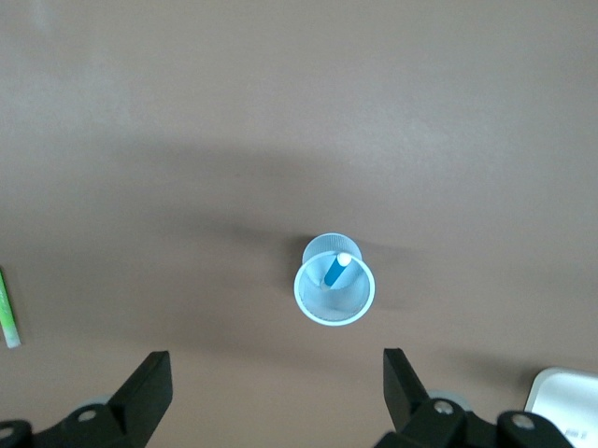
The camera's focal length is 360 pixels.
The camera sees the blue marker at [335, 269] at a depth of 0.411 m.
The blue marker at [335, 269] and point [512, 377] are 0.324 m apart.
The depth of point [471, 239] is 0.475 m.
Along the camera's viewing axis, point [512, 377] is 0.508 m out.
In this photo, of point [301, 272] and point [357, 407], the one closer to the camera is point [301, 272].
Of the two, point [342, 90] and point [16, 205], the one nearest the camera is point [342, 90].
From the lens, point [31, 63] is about 0.482 m away.
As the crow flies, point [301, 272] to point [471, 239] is 0.238 m.
